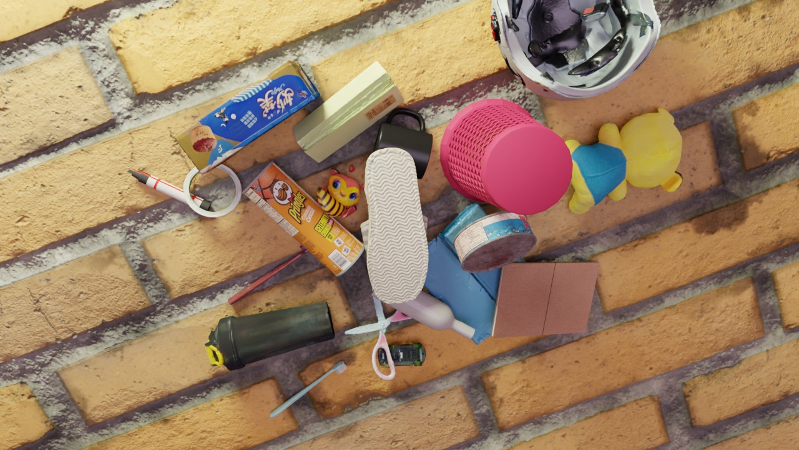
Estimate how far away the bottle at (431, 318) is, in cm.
103.6
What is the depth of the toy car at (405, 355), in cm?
107.8
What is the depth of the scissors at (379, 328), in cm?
105.6
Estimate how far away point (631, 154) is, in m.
0.954
